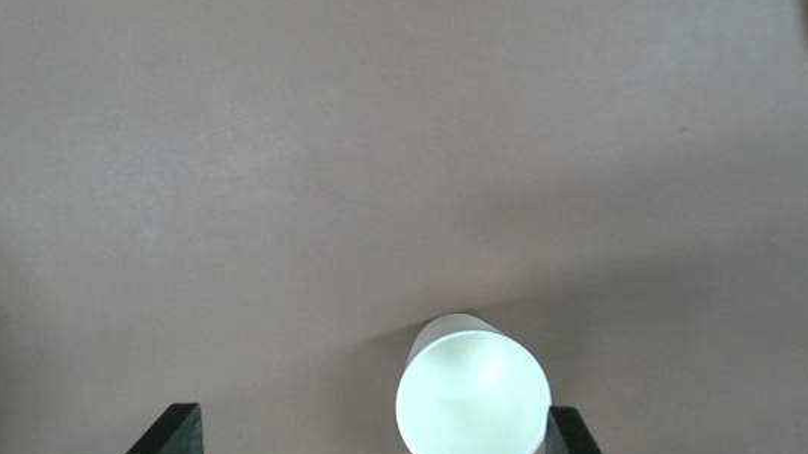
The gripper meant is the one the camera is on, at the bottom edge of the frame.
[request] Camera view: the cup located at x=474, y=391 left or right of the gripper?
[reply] right
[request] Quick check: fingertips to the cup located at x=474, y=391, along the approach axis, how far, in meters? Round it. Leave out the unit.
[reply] 0.20
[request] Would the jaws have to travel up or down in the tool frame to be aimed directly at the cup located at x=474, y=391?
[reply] down
